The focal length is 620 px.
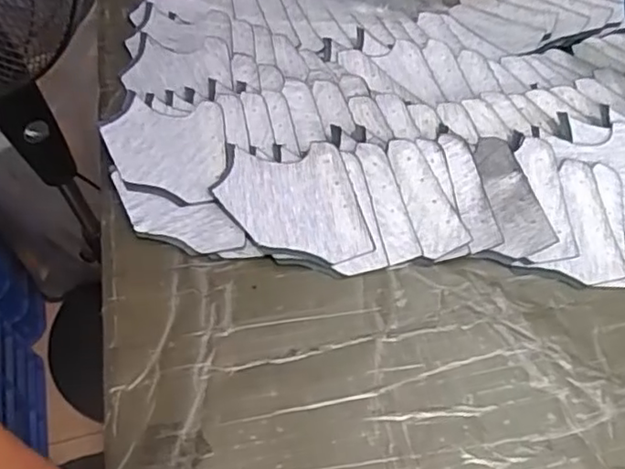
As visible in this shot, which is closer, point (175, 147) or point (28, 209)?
point (175, 147)

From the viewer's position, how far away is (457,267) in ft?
1.573

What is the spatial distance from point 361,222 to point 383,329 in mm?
89

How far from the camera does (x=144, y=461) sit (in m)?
0.390

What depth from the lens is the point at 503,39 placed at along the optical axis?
2.076ft

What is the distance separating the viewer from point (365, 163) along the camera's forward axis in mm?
500

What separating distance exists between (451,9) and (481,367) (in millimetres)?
408

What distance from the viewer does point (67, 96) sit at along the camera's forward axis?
0.882 metres

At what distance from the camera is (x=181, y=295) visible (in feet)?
1.507

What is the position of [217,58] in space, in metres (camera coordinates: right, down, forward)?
(-0.089, -0.166, 0.578)

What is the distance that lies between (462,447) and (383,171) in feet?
0.711

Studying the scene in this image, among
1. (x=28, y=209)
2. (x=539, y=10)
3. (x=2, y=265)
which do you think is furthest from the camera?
(x=2, y=265)

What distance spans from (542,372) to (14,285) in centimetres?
105.4

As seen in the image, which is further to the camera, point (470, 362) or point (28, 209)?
point (28, 209)

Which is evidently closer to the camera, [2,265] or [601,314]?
[601,314]

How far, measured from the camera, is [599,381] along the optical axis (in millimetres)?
425

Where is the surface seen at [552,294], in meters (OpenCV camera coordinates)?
(0.183, 0.046, 0.469)

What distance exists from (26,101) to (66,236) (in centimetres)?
39.3

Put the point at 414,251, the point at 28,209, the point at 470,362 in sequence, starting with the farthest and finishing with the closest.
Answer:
the point at 28,209
the point at 414,251
the point at 470,362

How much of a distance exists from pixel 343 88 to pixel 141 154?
18.7cm

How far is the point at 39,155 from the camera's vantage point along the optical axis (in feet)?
2.630

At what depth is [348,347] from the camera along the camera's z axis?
440 mm

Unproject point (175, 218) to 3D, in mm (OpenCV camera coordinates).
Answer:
(-110, -13, 495)
